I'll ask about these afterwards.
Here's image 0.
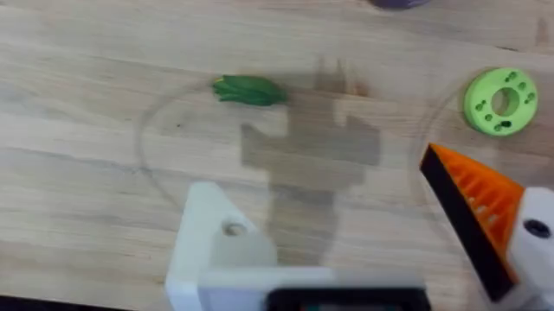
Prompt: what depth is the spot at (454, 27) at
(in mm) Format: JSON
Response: {"estimate_mm": 439}

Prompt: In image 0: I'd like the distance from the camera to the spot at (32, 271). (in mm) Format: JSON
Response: {"estimate_mm": 442}

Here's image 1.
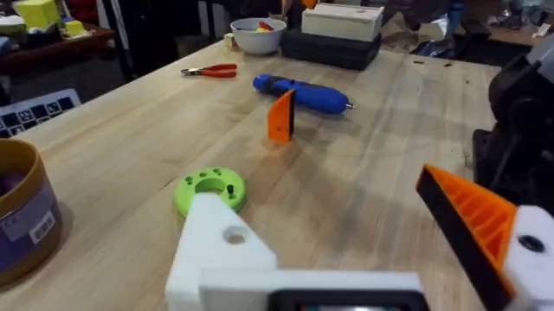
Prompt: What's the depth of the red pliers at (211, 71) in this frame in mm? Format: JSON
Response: {"estimate_mm": 754}

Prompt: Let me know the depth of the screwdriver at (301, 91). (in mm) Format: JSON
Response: {"estimate_mm": 600}

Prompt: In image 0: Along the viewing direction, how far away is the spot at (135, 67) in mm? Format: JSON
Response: {"estimate_mm": 437}

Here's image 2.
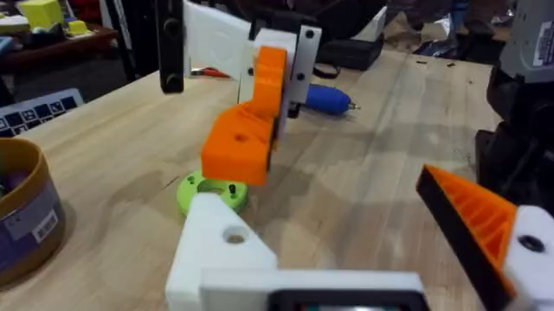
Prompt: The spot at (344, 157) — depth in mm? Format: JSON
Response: {"estimate_mm": 487}

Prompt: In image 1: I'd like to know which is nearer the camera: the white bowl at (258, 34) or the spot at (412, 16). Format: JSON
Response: {"estimate": "white bowl at (258, 34)"}

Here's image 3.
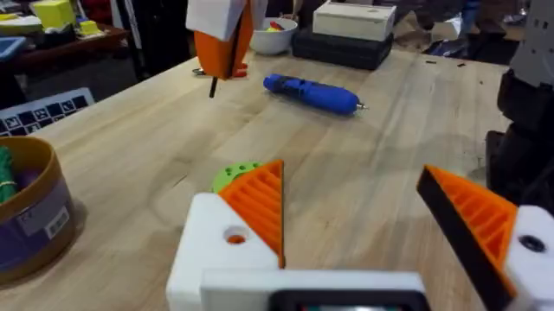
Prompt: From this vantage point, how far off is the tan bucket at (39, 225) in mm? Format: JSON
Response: {"estimate_mm": 304}

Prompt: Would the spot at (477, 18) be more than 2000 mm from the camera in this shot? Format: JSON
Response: {"estimate": false}

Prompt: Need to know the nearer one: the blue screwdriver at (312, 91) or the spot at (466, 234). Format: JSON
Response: {"estimate": "spot at (466, 234)"}

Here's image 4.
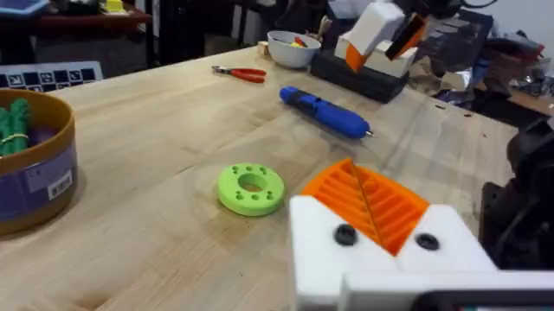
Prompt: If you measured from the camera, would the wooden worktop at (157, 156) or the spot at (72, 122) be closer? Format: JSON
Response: {"estimate": "spot at (72, 122)"}

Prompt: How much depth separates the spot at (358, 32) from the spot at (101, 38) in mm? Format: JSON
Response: {"estimate_mm": 2838}

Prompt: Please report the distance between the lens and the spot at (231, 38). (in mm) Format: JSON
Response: {"estimate_mm": 2627}

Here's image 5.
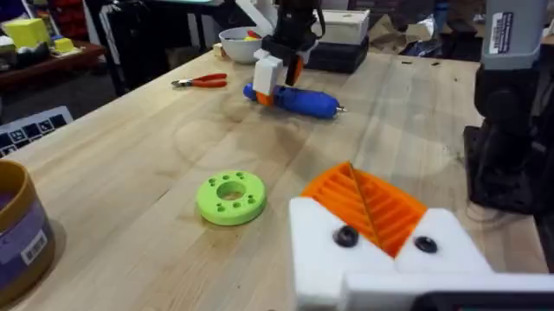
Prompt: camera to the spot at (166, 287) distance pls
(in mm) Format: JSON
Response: {"estimate_mm": 320}

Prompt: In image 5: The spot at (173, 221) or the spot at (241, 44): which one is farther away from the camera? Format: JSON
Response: {"estimate": "spot at (241, 44)"}

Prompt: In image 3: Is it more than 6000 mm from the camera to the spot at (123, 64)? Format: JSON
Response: {"estimate": false}

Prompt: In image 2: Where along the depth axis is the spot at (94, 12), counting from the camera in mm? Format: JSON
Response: {"estimate_mm": 3434}

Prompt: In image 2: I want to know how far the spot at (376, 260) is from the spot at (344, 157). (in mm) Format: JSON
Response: {"estimate_mm": 187}

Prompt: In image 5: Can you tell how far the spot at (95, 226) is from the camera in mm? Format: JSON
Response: {"estimate_mm": 393}

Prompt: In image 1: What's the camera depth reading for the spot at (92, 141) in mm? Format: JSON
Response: {"estimate_mm": 525}

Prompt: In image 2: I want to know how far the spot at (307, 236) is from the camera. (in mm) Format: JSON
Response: {"estimate_mm": 363}

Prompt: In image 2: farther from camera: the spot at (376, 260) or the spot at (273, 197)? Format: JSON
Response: {"estimate": "spot at (273, 197)"}

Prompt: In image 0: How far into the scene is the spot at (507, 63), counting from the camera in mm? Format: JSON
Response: {"estimate_mm": 442}

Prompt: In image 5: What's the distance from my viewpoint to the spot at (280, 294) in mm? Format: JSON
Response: {"estimate_mm": 310}

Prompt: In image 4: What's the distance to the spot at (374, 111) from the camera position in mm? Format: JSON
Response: {"estimate_mm": 740}

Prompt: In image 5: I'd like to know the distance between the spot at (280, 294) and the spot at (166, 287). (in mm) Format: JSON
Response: {"estimate_mm": 116}

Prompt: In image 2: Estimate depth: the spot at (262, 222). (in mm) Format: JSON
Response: {"estimate_mm": 381}

